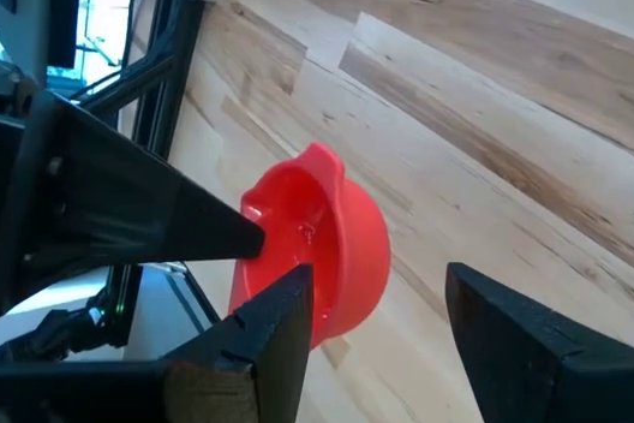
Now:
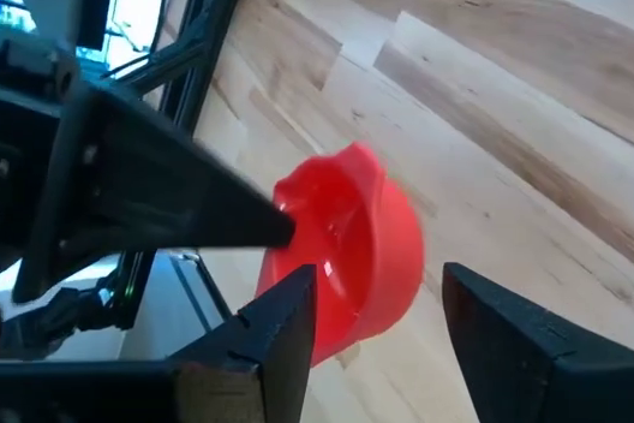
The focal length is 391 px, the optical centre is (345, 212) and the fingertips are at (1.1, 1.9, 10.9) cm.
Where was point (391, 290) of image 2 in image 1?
[359, 287]
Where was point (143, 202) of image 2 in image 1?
[110, 214]
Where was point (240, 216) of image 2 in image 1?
[209, 227]
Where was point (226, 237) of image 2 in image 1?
[197, 248]
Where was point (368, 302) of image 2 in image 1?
[337, 300]
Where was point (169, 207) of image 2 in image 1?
[137, 219]
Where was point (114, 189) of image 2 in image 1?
[80, 201]
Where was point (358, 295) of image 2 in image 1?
[329, 293]
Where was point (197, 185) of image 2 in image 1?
[163, 196]
